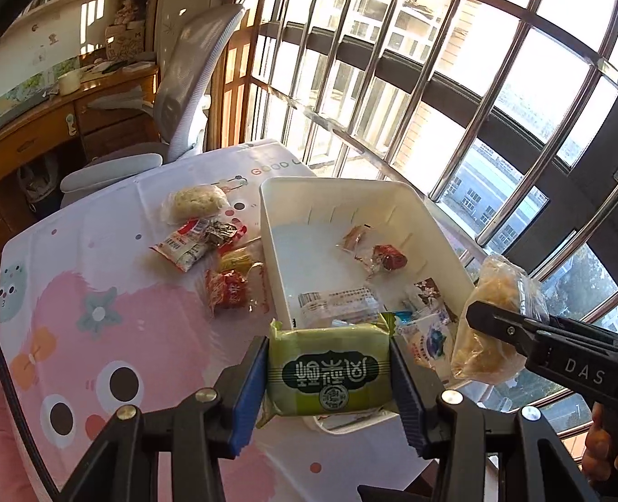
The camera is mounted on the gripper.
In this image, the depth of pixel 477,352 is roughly 0.155 metres.
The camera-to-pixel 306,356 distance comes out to 0.102 metres.
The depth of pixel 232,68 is 0.731 metres.
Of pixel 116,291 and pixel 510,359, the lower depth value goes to pixel 510,359.
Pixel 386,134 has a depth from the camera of 0.506 metres.
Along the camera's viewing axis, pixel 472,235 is 0.422 metres out.
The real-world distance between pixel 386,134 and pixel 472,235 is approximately 0.254 metres.
